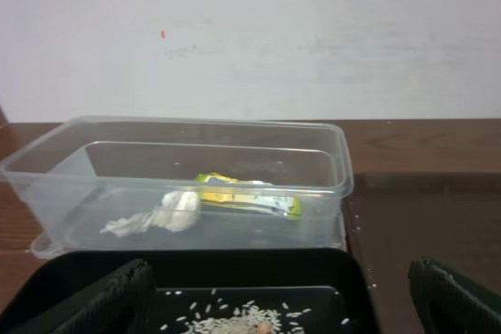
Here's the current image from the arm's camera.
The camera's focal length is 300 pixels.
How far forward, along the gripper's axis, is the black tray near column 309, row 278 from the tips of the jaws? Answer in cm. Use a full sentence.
The approach depth from the fingertips to the black tray near column 309, row 278 is about 13.2 cm.
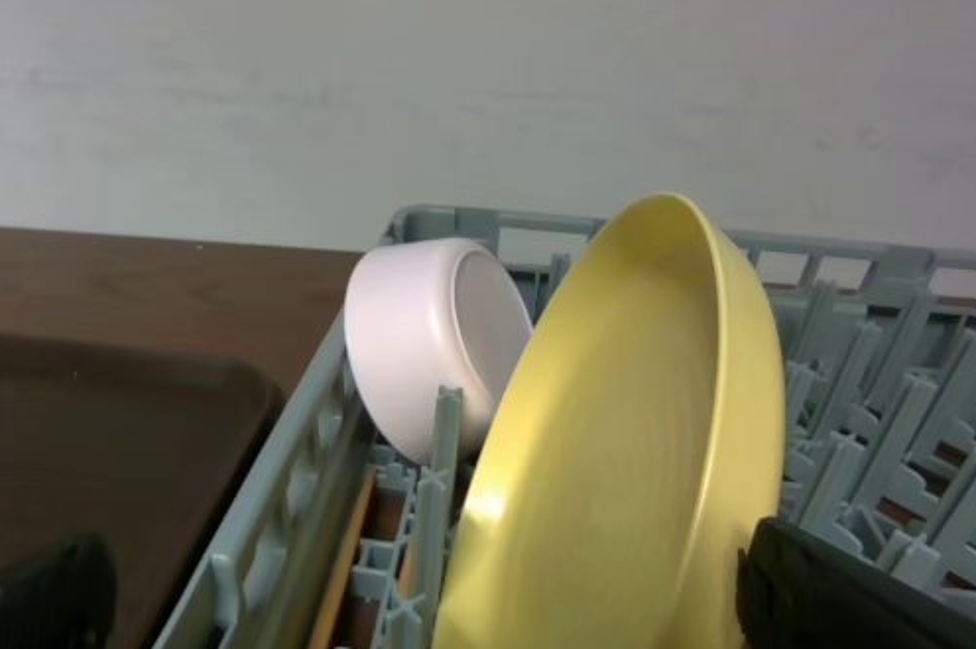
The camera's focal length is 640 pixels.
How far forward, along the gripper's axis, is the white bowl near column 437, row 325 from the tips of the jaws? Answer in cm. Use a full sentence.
The approach depth from the fingertips to the white bowl is about 18.6 cm.
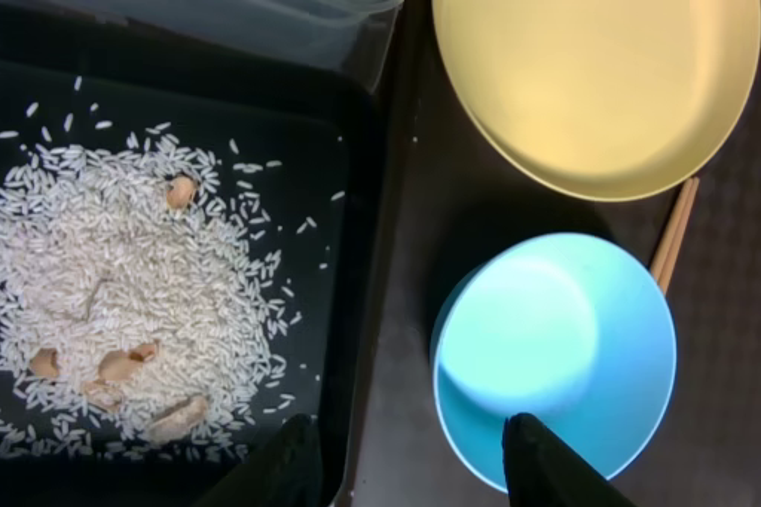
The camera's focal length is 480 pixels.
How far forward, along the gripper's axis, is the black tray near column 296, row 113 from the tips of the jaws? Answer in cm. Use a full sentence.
The approach depth from the fingertips to the black tray near column 296, row 113 is about 15.9 cm.
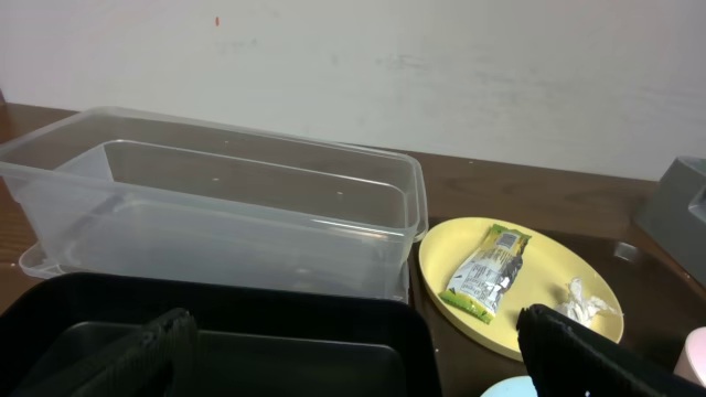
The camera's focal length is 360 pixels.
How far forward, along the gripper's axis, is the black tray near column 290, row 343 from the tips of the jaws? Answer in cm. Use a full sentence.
The approach depth from the fingertips to the black tray is about 12.2 cm.
